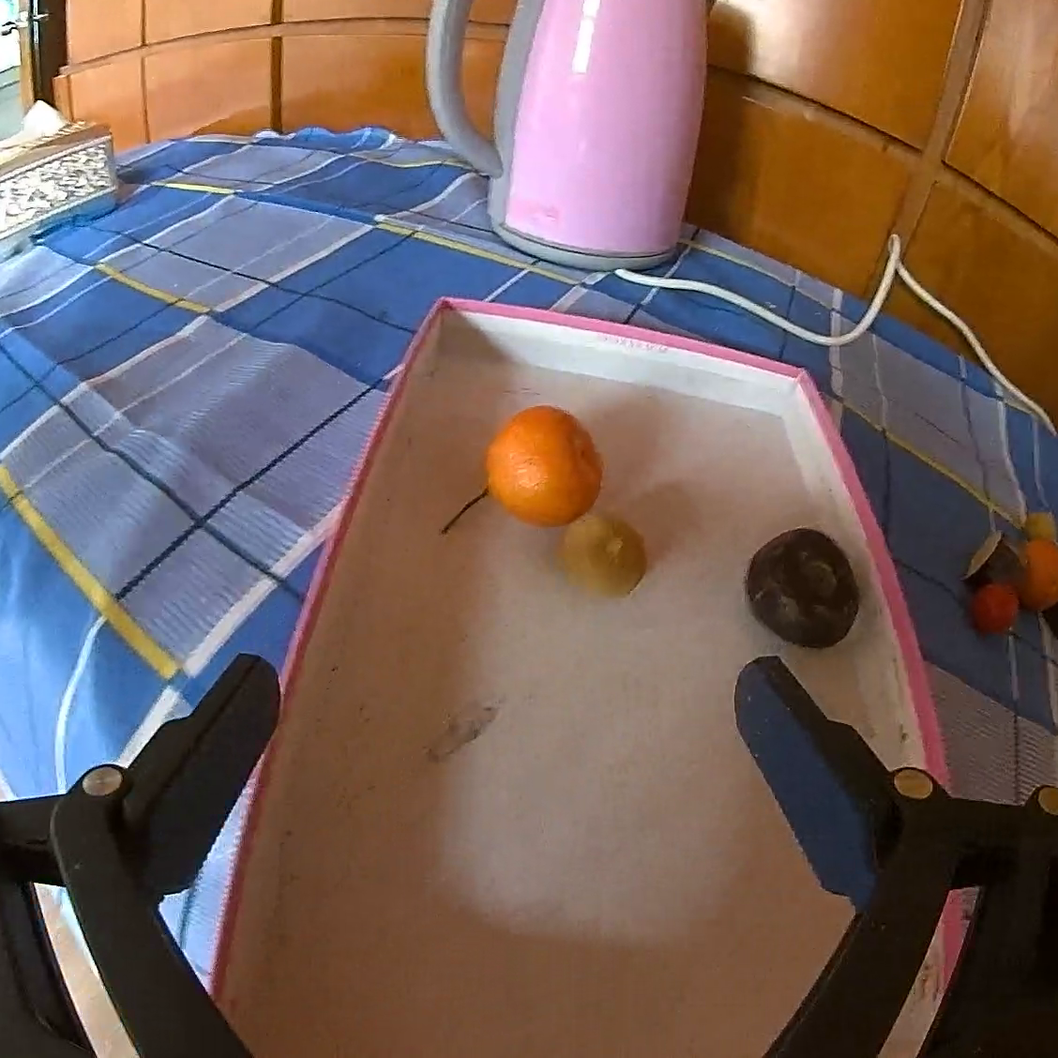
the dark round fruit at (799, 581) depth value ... 175 mm.
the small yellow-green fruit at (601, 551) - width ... 29 mm.
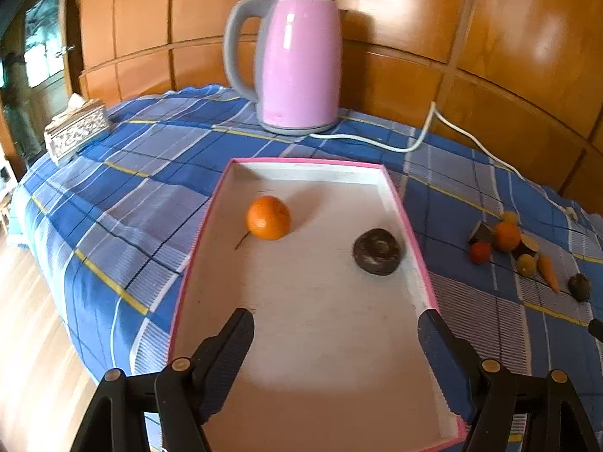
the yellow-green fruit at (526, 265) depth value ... 260 mm.
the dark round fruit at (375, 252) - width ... 41 mm.
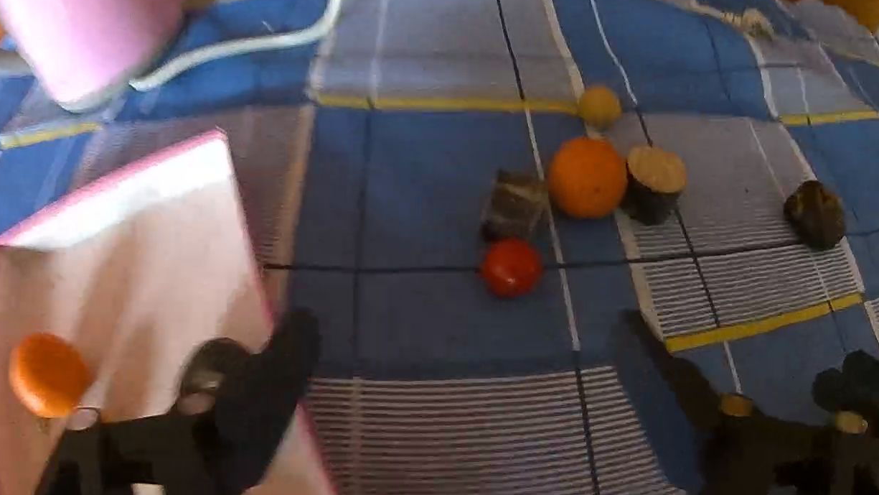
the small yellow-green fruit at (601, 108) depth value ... 252 mm.
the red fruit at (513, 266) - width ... 25 mm.
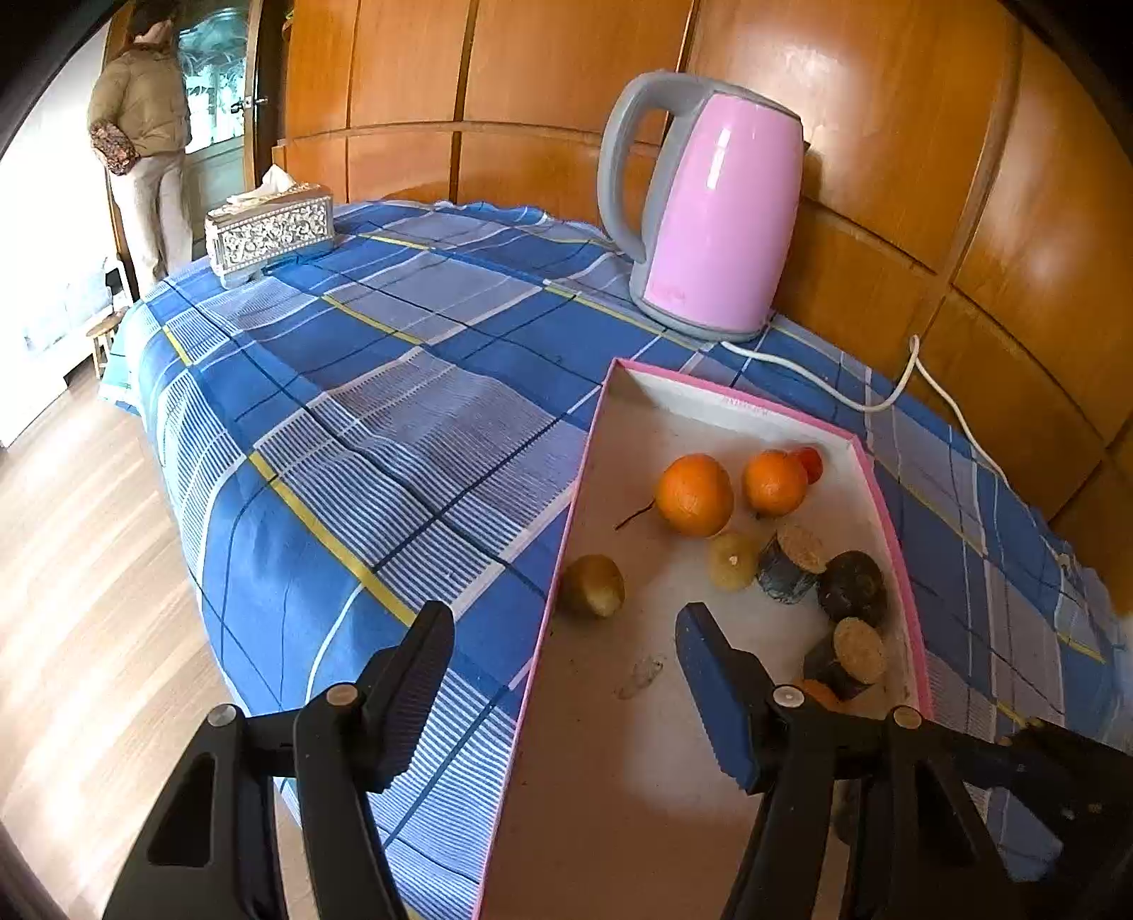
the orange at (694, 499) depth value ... 193 mm.
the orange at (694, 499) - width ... 39 mm.
